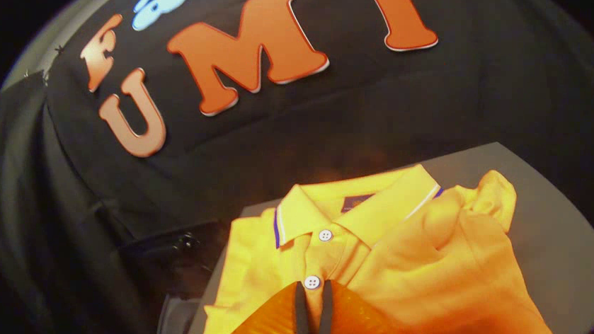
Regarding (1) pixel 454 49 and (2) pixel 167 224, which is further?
(2) pixel 167 224

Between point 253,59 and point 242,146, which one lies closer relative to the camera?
point 253,59

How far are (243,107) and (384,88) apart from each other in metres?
0.382

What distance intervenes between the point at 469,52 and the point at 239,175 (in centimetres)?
85.6

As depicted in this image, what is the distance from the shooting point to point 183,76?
0.543 m

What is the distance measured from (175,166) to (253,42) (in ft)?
1.736

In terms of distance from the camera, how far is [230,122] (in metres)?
0.617

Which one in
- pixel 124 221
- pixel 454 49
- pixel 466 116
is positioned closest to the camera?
pixel 454 49

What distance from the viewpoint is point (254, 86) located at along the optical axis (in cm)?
55.4

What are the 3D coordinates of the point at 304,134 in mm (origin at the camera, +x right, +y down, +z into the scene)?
(21, -105, 627)

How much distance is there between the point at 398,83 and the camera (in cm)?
53.2

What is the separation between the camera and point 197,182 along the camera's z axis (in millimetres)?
756

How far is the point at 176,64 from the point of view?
524 mm

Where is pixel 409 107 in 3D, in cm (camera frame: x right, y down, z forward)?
(30.9, -19.8, 56.5)

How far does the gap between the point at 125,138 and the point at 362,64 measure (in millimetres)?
841

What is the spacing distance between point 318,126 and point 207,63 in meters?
0.371

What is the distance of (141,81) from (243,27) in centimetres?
37.9

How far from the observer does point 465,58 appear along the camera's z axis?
45.2 cm

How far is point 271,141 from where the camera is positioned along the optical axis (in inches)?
25.39

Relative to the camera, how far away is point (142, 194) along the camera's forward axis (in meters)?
0.827

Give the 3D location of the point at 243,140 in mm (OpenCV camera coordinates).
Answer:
(-154, -90, 647)

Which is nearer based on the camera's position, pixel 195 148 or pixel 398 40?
pixel 398 40

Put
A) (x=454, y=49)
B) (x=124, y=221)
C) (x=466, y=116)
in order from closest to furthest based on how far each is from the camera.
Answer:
(x=454, y=49)
(x=466, y=116)
(x=124, y=221)
